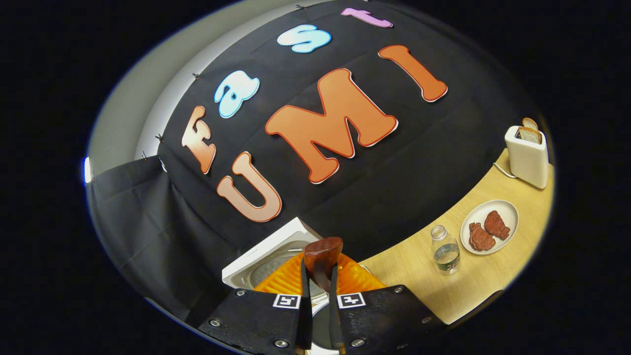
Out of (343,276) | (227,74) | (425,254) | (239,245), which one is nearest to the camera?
(343,276)

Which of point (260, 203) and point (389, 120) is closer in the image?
point (389, 120)

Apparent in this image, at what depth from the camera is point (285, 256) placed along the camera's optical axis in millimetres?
230

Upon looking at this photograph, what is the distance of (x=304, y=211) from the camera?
1.996ft

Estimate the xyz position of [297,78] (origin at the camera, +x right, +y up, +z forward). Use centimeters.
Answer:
(-7.1, 41.1, 44.7)

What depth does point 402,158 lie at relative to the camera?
0.47m

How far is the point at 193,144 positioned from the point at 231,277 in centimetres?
76.5

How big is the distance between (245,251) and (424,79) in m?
1.28

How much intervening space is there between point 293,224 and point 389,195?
1.360 feet

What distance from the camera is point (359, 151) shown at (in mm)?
495

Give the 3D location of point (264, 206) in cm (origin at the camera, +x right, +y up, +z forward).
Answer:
(-22.4, -12.2, 64.1)

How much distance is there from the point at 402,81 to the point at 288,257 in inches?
25.65

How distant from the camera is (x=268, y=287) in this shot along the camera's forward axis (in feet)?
0.23

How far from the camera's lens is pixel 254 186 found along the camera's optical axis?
2.020ft

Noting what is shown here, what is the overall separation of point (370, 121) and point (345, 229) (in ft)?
1.52

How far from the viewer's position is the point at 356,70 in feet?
1.32

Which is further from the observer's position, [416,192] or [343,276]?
[416,192]

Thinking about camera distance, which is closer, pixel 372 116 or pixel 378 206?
pixel 372 116

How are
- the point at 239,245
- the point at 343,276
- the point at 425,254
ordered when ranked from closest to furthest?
1. the point at 343,276
2. the point at 425,254
3. the point at 239,245

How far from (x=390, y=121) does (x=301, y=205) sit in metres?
0.47

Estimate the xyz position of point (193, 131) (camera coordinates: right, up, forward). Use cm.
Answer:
(-64.4, 29.2, 60.0)

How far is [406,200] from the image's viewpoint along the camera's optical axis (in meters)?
0.52

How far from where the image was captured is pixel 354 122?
465mm
